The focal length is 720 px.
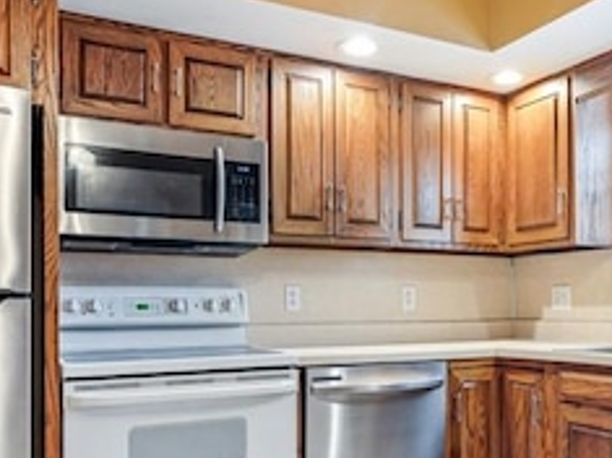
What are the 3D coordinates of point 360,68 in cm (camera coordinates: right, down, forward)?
(26, -67, 323)

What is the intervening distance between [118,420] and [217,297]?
2.86 ft

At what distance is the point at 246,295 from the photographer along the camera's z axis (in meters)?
3.12

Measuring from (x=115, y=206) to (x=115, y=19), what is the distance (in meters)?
0.69

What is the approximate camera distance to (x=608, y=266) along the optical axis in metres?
3.14

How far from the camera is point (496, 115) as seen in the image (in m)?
3.54

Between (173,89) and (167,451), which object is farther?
(173,89)

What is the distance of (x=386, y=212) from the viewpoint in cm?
318

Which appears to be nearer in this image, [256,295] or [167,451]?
[167,451]

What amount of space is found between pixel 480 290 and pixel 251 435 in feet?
5.52

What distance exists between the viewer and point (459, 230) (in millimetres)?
3338

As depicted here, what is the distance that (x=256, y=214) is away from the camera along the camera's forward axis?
2836mm

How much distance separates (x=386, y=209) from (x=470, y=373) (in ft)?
2.66

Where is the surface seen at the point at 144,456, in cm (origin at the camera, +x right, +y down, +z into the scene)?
(-51, 74, 228)

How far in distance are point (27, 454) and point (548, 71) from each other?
2.61 m

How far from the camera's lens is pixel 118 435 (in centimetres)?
224

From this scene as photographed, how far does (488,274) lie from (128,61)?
2.00m

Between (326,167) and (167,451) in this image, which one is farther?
(326,167)

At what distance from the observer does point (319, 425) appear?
2597 mm

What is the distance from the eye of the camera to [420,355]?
2.76 m

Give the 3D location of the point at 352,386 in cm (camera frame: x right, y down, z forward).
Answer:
(18, 60, 264)
